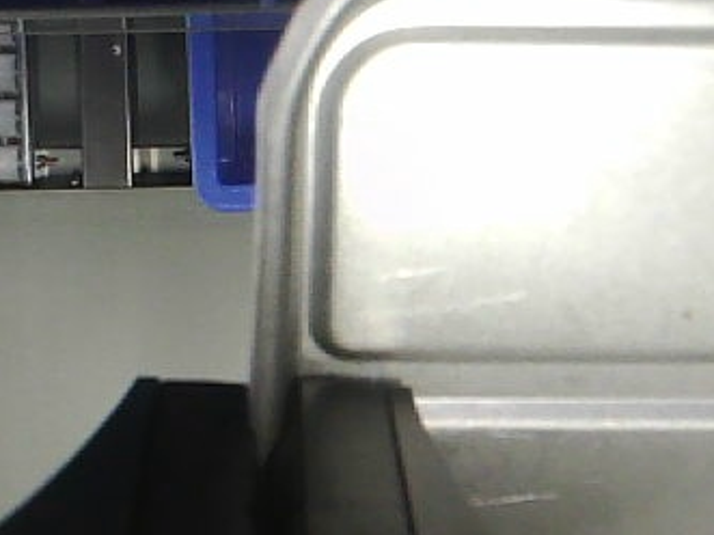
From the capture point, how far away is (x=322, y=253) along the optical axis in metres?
0.117

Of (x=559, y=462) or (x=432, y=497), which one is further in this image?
(x=559, y=462)

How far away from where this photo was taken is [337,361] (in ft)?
0.389

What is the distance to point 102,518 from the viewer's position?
8.2 centimetres

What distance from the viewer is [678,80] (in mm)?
120

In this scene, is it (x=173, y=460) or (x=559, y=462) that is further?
(x=559, y=462)

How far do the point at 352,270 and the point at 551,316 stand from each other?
2.7 cm

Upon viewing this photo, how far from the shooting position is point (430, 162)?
117 millimetres

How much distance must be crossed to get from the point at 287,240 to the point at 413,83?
0.021m

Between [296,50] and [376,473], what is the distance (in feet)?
0.143

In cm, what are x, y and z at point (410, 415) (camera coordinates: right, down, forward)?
(0.5, 1.5, 10.9)

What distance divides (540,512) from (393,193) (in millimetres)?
50

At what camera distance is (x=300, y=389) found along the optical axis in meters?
0.112

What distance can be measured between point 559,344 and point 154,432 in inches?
2.12

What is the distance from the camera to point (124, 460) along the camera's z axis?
9.3 cm

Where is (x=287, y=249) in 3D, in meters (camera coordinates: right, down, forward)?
(-0.007, -0.002, 0.115)

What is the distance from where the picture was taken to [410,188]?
0.117 meters

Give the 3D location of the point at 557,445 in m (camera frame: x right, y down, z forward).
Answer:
(0.025, 0.022, 0.138)

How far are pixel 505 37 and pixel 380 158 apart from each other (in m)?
0.018

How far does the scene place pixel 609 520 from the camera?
14.5cm
